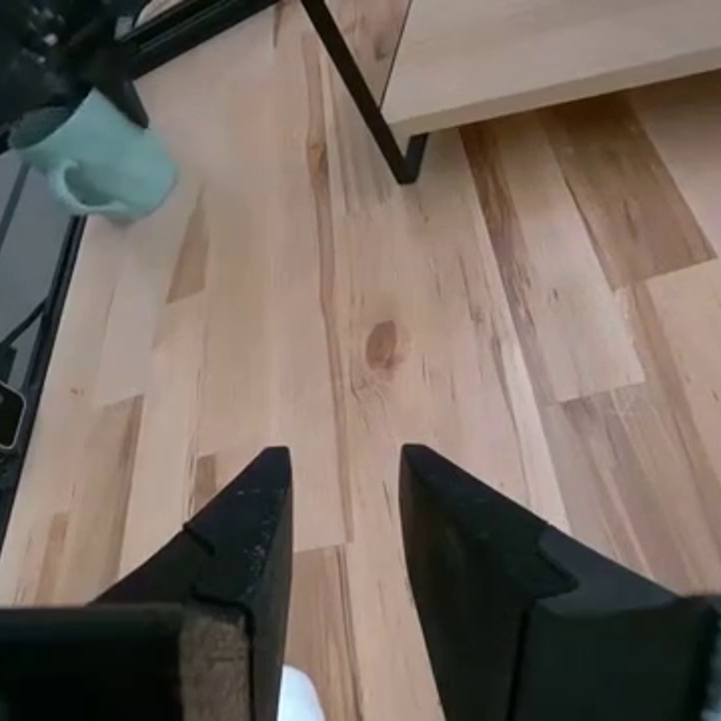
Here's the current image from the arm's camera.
From the hand camera, give the teal mug's vertical offset from the gripper centerline. Answer in inches.
Answer: up: 1.1 in
What's the remaining forward stroke to the teal mug in inches?
Answer: 16.2 in
Estimate the left/right move needed to align the gripper with the teal mug. Answer in inches.
Answer: left: 6.1 in
